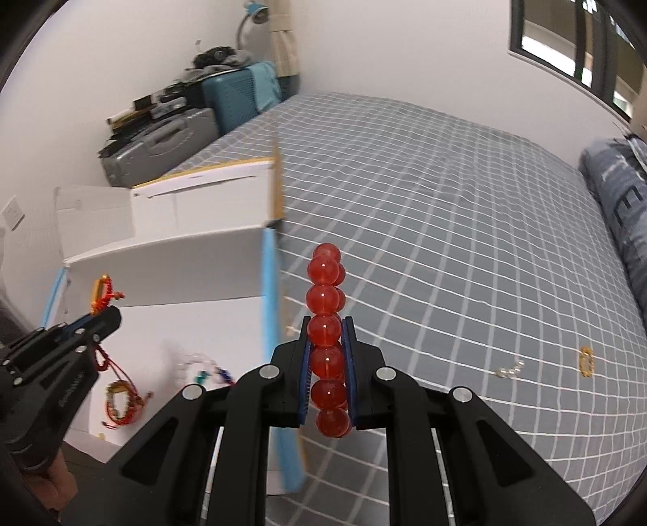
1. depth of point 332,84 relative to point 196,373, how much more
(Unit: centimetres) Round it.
74 cm
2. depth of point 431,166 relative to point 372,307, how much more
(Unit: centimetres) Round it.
31 cm
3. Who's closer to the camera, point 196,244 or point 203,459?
Point 203,459
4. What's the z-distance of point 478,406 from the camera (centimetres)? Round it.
5 cm
